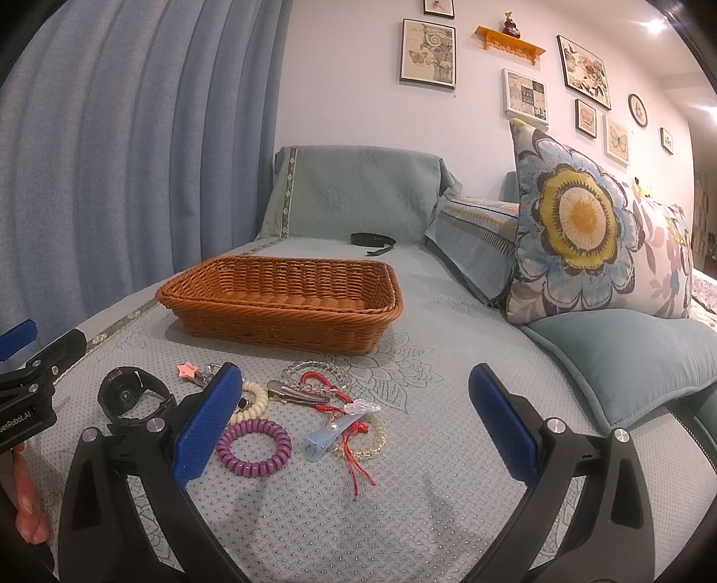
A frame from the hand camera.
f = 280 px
Is the point at x=410, y=234 farther from the camera than the pink star clip at x=186, y=370, or is it the other way around? Answer in a sentence. Comparing the point at x=410, y=234 with the pink star clip at x=186, y=370, the object at greater depth is the point at x=410, y=234.
how far is the blue hair clip at x=325, y=435 from the pink star clip at x=186, y=370 in real life
Give it in centimetres. Reply in plain English. Straight-line distance, the pink star clip at x=186, y=370 to the blue hair clip at x=325, y=435: 15.1 centimetres.
How far is the point at x=410, y=234 from the silver clip at x=294, y=395? Give it in centimetres. Answer in a sentence. distance from the point at x=410, y=234 to the silver clip at x=294, y=395 is roughly 105.9 centimetres
Let me know the depth of the blue hair clip at x=325, y=435. Give it in centimetres. Answer in a sentence. Looking through the camera, the blue hair clip at x=325, y=435 is about 18.8 centimetres away.
In this photo, does the silver clip at x=294, y=395 lie less than 13 centimetres from the point the shot was taken from? Nope.
Would you say the black watch at x=131, y=396 or the point at x=469, y=163 is farther from the camera? Answer in a sentence. In terms of distance to the camera, between the black watch at x=131, y=396 and the point at x=469, y=163 the larger belongs to the point at x=469, y=163.
For this image, determine the depth of the point at x=330, y=515. Give it in centimetres. Answer in a sentence. The point at x=330, y=515 sits 12.6 centimetres from the camera.
